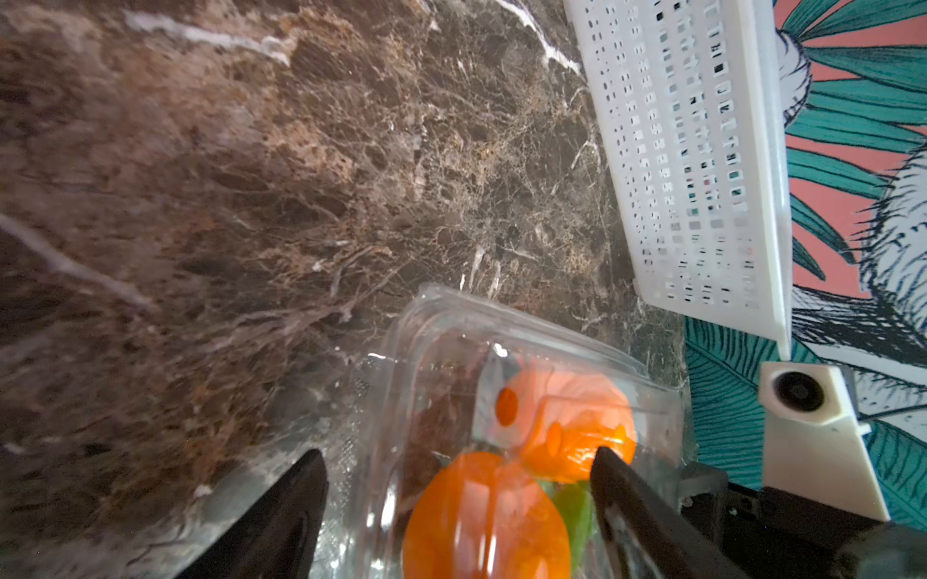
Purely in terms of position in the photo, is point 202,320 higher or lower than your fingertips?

Higher.

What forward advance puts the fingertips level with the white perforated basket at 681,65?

180 millimeters.

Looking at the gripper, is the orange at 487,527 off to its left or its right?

Right.

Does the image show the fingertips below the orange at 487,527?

No.

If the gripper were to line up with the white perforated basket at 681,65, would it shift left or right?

Right.

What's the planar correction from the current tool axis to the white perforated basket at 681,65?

Right 144 millimeters, then up 110 millimeters.

